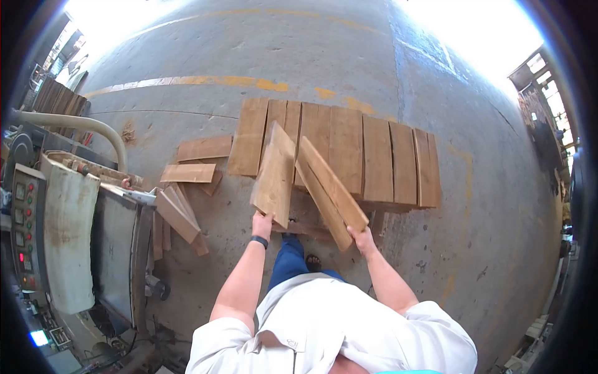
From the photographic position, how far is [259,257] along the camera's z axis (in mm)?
529

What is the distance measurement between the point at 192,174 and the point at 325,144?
3.482 feet

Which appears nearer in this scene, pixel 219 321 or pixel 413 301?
pixel 219 321

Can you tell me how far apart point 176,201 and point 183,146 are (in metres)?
0.52

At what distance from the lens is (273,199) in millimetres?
678

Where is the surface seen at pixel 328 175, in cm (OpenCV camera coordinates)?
(13.5, -8.5, 73.9)

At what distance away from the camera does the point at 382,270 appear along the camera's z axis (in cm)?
50.2

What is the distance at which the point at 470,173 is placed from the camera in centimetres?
163.5

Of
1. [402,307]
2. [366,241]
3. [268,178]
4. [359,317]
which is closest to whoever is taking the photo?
[359,317]

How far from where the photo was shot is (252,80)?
162.9 cm

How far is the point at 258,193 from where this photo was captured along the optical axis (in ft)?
2.06

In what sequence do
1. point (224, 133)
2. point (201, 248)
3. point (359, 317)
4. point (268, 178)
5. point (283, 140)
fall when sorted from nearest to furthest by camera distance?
point (359, 317) → point (268, 178) → point (283, 140) → point (201, 248) → point (224, 133)

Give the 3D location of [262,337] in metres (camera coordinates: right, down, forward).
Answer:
(-0.044, 0.205, 0.222)

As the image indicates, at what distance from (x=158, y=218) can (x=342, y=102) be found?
1929mm

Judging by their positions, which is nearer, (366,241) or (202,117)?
(366,241)

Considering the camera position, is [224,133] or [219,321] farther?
[224,133]

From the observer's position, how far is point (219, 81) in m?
1.64

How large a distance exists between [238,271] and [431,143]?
55.11 inches

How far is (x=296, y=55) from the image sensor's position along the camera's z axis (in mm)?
1673

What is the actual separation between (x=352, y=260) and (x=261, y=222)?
1.10 m

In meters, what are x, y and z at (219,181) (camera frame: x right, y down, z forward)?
(-0.596, -0.124, 1.458)

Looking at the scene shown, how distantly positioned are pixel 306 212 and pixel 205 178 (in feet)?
2.72

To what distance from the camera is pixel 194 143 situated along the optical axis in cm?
147.9
